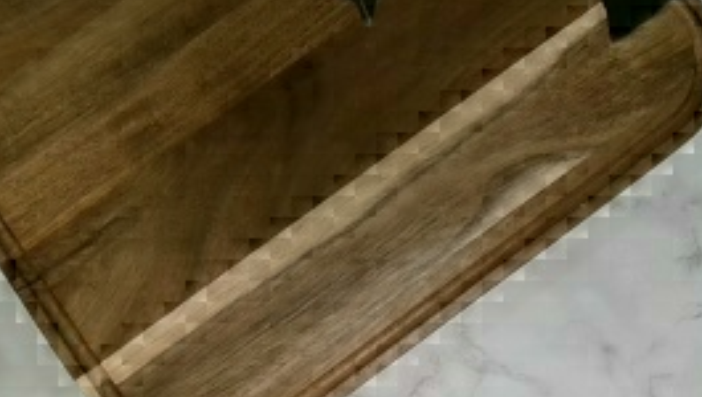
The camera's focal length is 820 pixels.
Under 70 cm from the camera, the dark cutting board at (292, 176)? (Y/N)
Y

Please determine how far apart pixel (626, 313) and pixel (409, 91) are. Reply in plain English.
A string stretched from pixel (626, 313) to pixel (409, 91) would measure 16.6 cm.

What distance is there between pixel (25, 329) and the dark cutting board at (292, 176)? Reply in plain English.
distance from pixel (25, 329) to the dark cutting board at (292, 176) is roughly 16.9 cm

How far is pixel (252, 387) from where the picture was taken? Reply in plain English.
Pixel (252, 387) has a depth from the camera of 43.0 cm.

